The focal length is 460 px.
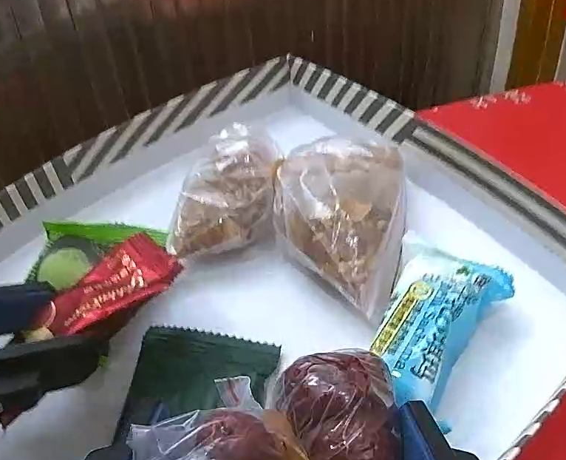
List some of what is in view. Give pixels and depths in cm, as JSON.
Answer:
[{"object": "box", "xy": [544, 231], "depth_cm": 16.9}]

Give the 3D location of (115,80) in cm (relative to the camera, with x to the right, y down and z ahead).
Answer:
(-14.5, -13.6, 36.9)

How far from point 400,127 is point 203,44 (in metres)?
0.247

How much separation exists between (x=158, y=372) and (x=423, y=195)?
5.75 inches

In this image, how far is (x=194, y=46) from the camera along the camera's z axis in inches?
15.29

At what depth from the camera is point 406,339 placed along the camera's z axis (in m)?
0.134

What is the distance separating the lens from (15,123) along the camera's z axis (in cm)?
33.9

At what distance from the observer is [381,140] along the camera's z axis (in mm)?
230

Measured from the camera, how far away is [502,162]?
24.4 cm

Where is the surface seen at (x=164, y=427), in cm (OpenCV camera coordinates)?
(-2.6, 4.2, 8.9)

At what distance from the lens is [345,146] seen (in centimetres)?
18.6

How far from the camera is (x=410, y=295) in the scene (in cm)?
14.9

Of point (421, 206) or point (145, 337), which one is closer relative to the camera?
point (145, 337)

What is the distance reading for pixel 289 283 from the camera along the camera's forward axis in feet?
0.607

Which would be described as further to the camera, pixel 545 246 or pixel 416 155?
pixel 416 155

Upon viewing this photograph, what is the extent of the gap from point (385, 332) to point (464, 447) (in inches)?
1.94

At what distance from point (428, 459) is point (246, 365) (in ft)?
0.278

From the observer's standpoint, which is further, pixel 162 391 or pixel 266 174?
pixel 266 174
